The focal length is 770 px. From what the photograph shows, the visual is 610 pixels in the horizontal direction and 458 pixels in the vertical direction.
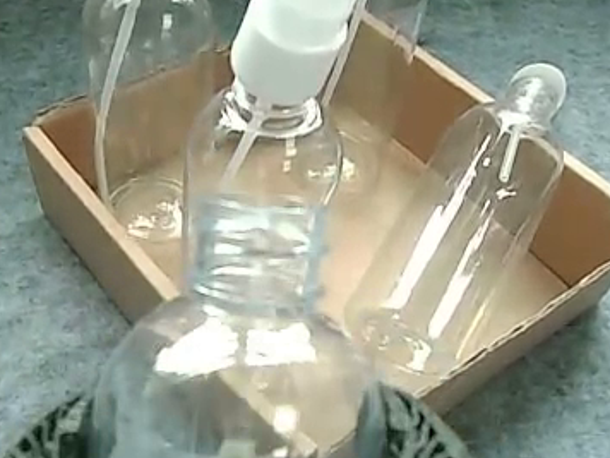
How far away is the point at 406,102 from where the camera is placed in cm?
33.0

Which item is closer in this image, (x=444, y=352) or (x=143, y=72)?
(x=143, y=72)

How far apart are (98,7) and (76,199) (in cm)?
6.0

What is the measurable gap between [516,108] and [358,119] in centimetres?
6.1

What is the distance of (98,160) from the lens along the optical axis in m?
0.26

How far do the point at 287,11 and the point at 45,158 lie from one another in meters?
0.12

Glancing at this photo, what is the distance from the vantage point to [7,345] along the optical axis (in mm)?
247

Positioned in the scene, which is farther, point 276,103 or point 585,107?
point 585,107

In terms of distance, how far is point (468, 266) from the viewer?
0.835 feet

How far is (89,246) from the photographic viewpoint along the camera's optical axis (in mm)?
256

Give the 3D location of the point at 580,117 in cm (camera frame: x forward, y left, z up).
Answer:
(37.7, -12.8, 5.2)

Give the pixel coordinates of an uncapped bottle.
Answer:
(247,263)

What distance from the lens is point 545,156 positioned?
26.8 centimetres

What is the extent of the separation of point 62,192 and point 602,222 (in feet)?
0.61

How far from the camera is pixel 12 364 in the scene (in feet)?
0.80

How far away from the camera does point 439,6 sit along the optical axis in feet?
1.41

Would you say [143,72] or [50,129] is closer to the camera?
[143,72]

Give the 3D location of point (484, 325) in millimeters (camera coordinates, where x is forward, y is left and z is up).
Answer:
(277, -63, -34)
